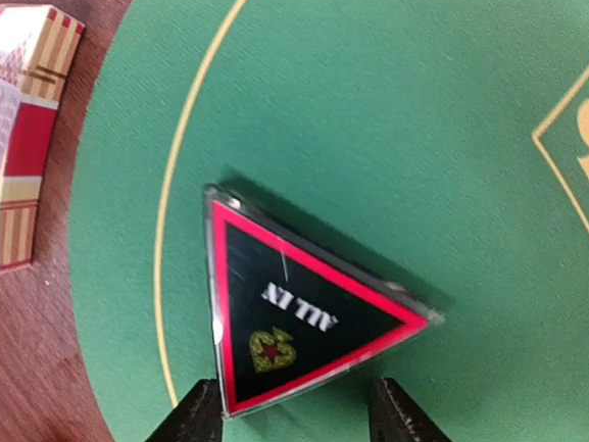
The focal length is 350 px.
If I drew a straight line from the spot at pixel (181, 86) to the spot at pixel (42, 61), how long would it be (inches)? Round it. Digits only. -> 2
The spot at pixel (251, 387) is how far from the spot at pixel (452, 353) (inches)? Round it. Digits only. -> 2
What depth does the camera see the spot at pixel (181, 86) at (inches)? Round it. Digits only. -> 4
